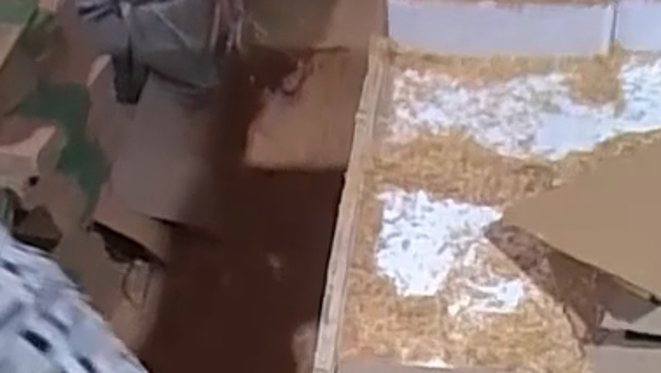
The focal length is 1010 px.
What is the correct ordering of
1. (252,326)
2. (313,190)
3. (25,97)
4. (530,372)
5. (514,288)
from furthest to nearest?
(313,190)
(252,326)
(25,97)
(514,288)
(530,372)

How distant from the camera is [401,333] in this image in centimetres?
81.7

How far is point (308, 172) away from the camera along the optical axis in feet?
7.479

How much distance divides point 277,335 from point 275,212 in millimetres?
299

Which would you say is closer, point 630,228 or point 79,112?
point 630,228

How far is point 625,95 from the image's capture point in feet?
3.454

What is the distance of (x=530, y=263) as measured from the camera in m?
0.860

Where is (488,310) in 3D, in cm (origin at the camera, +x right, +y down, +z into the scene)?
(13.1, 10.3, 83.0)

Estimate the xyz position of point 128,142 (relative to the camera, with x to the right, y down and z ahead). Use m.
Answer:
(-0.407, -0.089, 2.078)

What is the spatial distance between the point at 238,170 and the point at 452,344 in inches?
62.33

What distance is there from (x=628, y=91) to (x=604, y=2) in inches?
4.08

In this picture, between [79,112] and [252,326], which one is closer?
[79,112]

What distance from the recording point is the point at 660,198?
0.836 meters

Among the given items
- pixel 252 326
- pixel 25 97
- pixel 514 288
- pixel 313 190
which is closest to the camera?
pixel 514 288

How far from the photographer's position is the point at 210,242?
213.3 cm

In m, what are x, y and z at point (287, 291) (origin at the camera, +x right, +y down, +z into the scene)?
(-0.084, 0.208, 2.025)

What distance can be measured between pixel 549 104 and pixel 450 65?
0.115m

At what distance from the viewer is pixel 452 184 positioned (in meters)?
0.947

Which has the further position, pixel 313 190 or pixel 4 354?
pixel 313 190

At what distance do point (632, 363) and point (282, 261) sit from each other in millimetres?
1362

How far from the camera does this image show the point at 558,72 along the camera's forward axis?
1.079 m

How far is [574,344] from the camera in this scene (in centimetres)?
78.2

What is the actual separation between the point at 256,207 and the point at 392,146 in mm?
1237
